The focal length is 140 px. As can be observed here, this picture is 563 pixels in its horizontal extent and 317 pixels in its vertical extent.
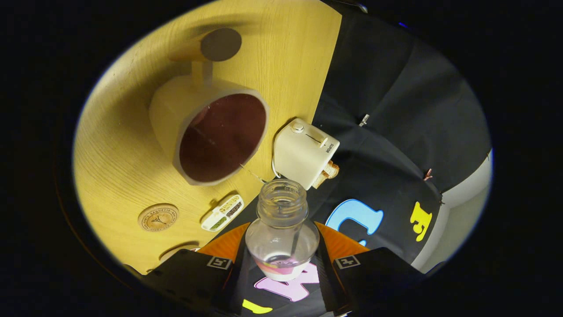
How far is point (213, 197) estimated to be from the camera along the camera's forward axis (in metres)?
0.307

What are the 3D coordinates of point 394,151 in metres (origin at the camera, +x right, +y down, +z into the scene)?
(0.764, -0.102, 0.795)

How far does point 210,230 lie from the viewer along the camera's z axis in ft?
1.054

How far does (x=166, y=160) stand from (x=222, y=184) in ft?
0.588

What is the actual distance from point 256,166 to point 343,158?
539 mm

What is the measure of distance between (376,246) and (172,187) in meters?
0.815

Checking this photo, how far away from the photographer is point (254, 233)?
103 millimetres

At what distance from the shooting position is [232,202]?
368 mm

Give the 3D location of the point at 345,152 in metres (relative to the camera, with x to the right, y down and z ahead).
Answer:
(0.358, -0.077, 0.797)

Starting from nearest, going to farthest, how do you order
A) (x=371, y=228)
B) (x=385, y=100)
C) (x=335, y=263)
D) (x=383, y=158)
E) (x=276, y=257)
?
(x=335, y=263) < (x=276, y=257) < (x=371, y=228) < (x=385, y=100) < (x=383, y=158)

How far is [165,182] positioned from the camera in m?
0.159

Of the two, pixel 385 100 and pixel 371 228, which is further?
pixel 385 100

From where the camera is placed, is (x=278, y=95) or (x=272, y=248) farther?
(x=278, y=95)

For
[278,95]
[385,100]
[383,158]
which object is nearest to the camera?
[278,95]

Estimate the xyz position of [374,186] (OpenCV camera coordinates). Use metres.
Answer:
(0.489, 0.137, 0.679)

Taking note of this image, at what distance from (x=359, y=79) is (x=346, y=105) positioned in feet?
0.786

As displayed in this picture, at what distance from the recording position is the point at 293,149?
1.168ft

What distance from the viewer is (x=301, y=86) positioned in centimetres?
33.9

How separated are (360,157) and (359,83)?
55.0cm

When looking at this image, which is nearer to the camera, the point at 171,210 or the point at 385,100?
the point at 171,210

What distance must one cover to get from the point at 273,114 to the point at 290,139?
83 mm

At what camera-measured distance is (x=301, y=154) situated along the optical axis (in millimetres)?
351

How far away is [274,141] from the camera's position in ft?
1.381
